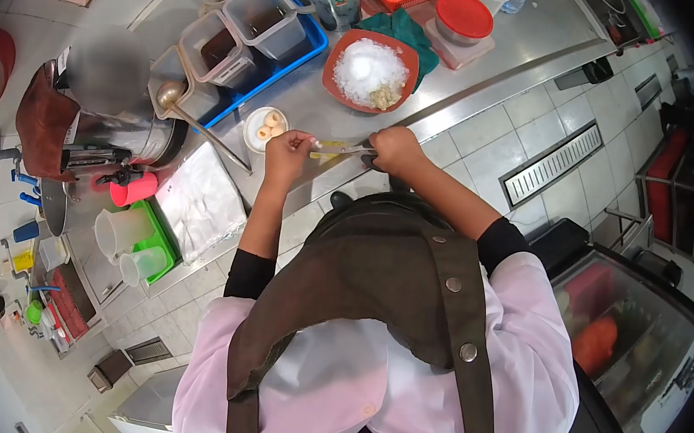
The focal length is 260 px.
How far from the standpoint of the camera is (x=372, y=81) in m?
0.445

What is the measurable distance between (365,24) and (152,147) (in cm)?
55.6

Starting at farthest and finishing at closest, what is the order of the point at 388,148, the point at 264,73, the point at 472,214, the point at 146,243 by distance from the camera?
the point at 146,243
the point at 264,73
the point at 388,148
the point at 472,214

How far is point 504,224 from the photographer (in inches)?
13.39

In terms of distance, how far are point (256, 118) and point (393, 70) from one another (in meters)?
0.308

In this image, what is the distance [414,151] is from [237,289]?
362 mm

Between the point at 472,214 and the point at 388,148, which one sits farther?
the point at 388,148

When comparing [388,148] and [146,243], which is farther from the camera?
[146,243]

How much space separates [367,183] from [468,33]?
1035 millimetres

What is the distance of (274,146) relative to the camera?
40.6cm

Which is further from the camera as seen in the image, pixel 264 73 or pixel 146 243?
pixel 146 243

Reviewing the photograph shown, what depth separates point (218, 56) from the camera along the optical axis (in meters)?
0.404

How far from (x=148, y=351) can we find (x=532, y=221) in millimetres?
3524

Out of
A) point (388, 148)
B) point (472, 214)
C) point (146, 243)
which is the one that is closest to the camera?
point (472, 214)

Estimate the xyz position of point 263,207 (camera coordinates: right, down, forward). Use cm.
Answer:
(-13.0, -1.5, 39.3)

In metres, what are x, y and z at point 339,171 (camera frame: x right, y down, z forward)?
(-0.015, -0.089, 0.513)

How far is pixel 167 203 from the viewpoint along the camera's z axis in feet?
1.881

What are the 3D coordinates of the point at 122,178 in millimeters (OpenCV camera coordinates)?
(-441, -81, 369)

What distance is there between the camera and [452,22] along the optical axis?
0.342m

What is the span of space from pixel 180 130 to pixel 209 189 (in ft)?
0.617

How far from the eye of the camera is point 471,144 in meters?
1.249

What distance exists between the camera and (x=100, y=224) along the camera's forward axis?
0.440 meters

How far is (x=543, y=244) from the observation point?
1386 mm
